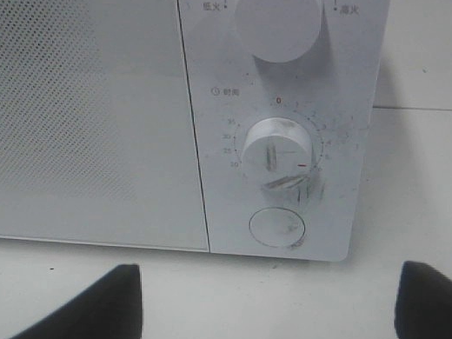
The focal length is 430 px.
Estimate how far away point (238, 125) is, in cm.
23.1
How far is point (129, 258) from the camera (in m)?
0.317
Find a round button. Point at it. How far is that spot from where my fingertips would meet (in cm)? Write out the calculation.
Where the fingertips would meet: pixel (270, 294), depth ≈ 12.0 cm
Round button: pixel (277, 227), depth ≈ 27.6 cm
Ahead = object depth - fingertip depth = 27.6 - 12.0 = 15.6 cm
Right of the fingertips ≈ 0.5 cm
Down from the fingertips ≈ -0.2 cm
Straight-line distance = sqrt(ahead^2 + right^2 + down^2) = sqrt(15.6^2 + 0.5^2 + (-0.2)^2) = 15.6 cm
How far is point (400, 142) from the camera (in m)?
0.442
